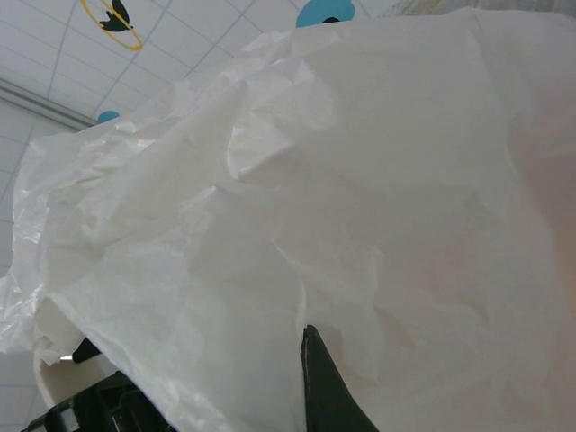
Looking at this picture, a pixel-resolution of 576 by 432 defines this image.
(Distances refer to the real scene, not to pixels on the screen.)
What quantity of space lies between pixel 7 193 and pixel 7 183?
20 mm

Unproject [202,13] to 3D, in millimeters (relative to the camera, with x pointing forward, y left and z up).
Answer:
(485, 123, 282)

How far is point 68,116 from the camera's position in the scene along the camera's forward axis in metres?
0.74

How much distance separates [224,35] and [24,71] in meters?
0.42

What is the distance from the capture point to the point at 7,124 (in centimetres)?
69.2

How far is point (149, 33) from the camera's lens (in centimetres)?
53.0

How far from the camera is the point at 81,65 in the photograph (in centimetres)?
61.5

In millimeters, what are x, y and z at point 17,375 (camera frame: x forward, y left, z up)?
(634, 499, -290)

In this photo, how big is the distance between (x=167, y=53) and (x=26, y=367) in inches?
24.44

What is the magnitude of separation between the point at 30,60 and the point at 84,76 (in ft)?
0.29

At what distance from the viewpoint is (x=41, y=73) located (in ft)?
2.13

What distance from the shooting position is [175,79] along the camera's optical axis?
2.042ft

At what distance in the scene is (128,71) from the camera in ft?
2.02

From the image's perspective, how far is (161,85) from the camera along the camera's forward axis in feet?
2.10

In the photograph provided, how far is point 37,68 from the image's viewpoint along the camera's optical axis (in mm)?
637

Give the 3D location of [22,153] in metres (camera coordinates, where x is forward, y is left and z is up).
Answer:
(0.702, 0.541, 0.127)
